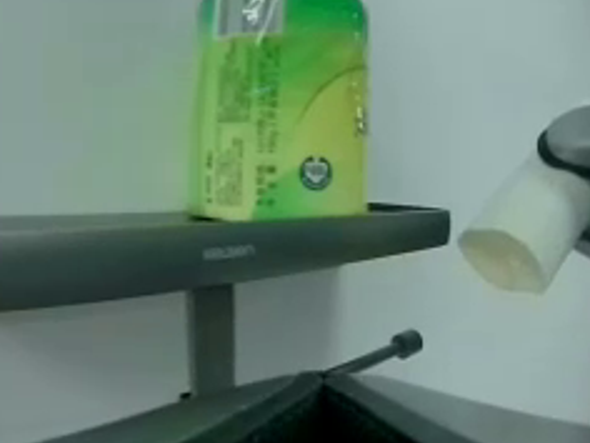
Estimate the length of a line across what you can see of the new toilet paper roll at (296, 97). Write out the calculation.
Physical size ~ 7.4 cm
Opposite edges: (193, 97), (366, 97)
Apparent size = 366 - 193 = 173 px
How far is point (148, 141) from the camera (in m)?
0.191
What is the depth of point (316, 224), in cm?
14.3
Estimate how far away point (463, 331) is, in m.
0.395
